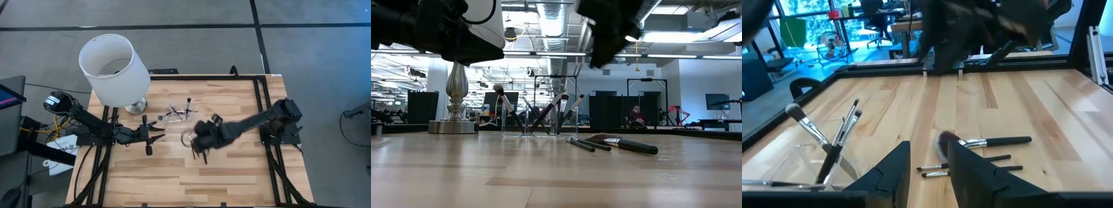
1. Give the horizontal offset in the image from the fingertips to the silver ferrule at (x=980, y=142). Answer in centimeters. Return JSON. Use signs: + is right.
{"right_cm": 10.4}
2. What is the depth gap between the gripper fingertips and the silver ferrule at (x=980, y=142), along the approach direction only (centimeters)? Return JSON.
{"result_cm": 21.0}
